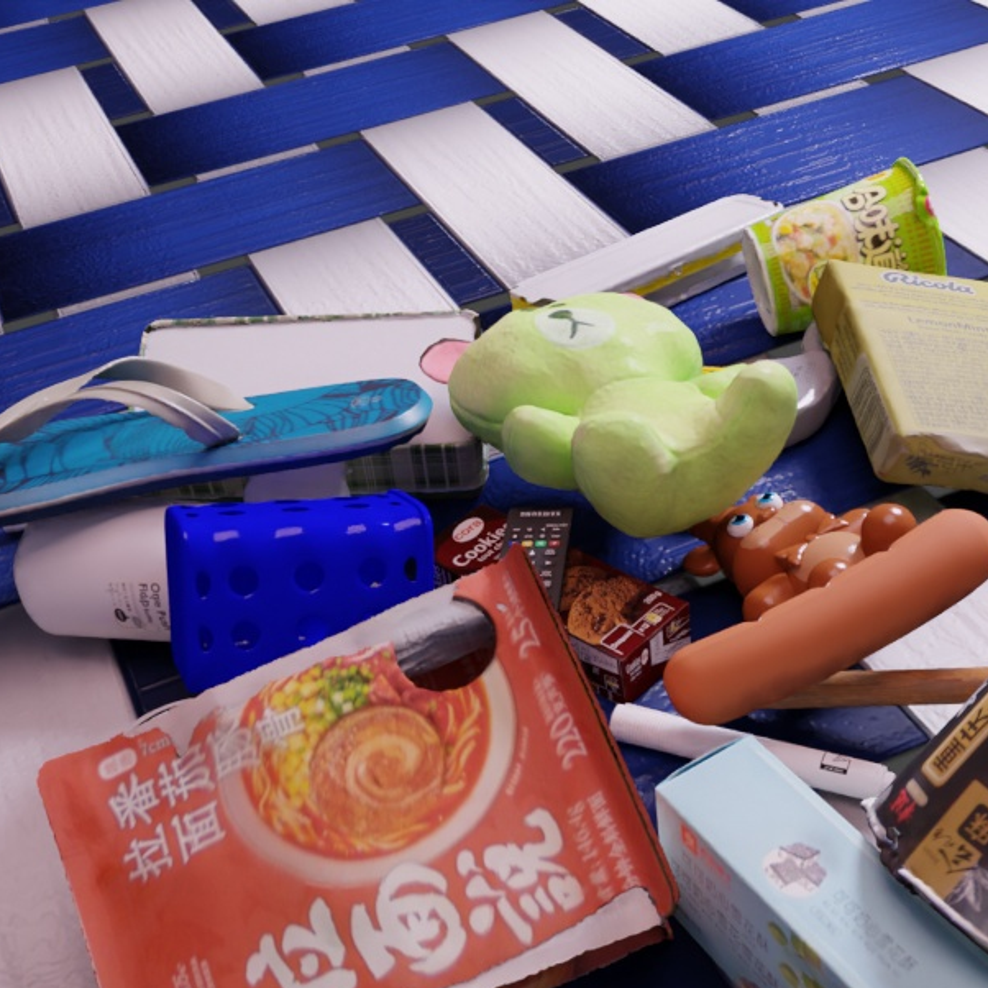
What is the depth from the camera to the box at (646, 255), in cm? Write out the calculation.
Opposite edges: (520, 305), (772, 202)
Actual span parallel to the image plane: about 18.5 cm
Apparent span = sqrt((772 - 520)^2 + (305 - 202)^2) = 272 px
Focal length: about 1510 px
Depth = focal length * actual span / apparent span = 1510 * 18.5 / 272 = 102.7 cm
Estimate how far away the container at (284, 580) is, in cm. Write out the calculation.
Opposite edges: (167, 584), (438, 584)
Actual span parallel to the image plane: about 12.9 cm
Apparent span = 438 - 167 = 271 px
Depth = focal length * actual span / apparent span = 1510 * 12.9 / 271 = 71.9 cm
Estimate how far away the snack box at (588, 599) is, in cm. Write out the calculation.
Opposite edges: (461, 518), (663, 672)
Actual span parallel to the image plane: about 12.9 cm
Apparent span = sqrt((663 - 461)^2 + (672 - 518)^2) = 254 px
Depth = focal length * actual span / apparent span = 1510 * 12.9 / 254 = 76.7 cm
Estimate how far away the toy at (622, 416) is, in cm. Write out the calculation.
Opposite edges: (477, 337), (761, 478)
Actual span parallel to the image plane: about 16.7 cm
Apparent span = sqrt((761 - 477)^2 + (478 - 337)^2) = 317 px
Depth = focal length * actual span / apparent span = 1510 * 16.7 / 317 = 79.5 cm
